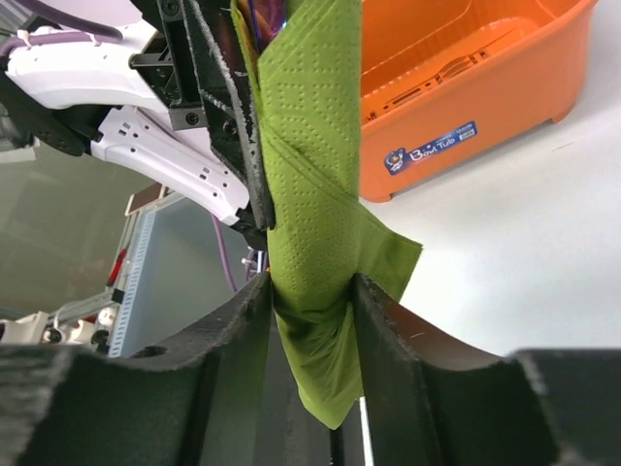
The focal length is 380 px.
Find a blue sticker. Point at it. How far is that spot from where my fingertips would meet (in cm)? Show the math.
Where the fingertips would meet: pixel (312, 279), depth ≈ 14.9 cm
Blue sticker: pixel (400, 159), depth ≈ 50.5 cm
Ahead = object depth - fingertip depth = 50.5 - 14.9 = 35.6 cm
Right of the fingertips ≈ 11.5 cm
Down from the fingertips ≈ -11.9 cm
Distance = √(ahead² + right² + down²) = √(35.6² + 11.5² + (-11.9)²) = 39.3 cm
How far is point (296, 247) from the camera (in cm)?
11.7
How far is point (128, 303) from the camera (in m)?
0.82
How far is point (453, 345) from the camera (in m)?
0.08
